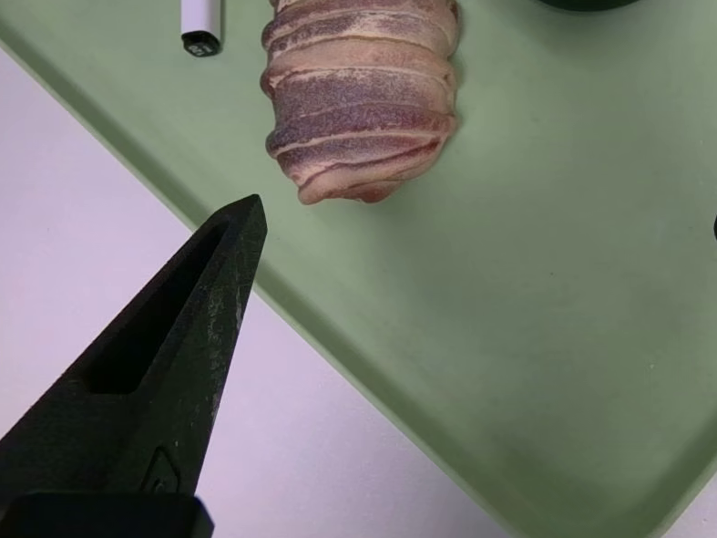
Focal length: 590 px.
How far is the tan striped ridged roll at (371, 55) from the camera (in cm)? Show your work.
Real size ≈ 6.3 cm
Opposite edges: (267, 55), (450, 55)
Size in pixels = 450 - 267 = 183 px
Depth = focal length × real size / size in pixels = 590 × 6.3 / 183 = 20.3 cm
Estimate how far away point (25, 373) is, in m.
0.249
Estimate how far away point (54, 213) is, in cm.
25.9
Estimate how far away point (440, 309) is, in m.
0.212
